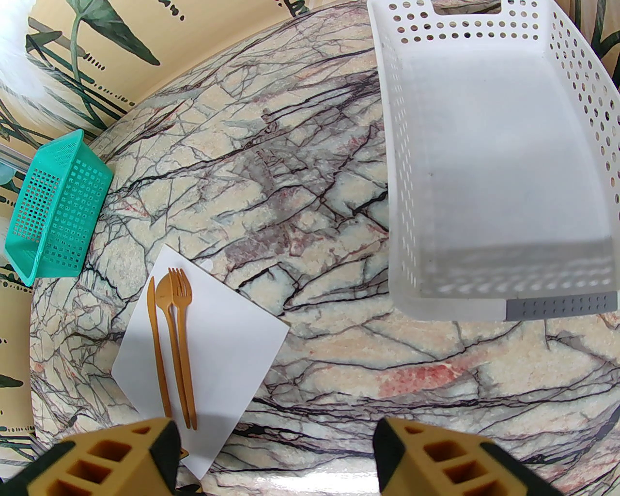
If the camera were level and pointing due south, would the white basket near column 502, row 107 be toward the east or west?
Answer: West.
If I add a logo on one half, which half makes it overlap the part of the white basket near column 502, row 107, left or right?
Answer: Right.
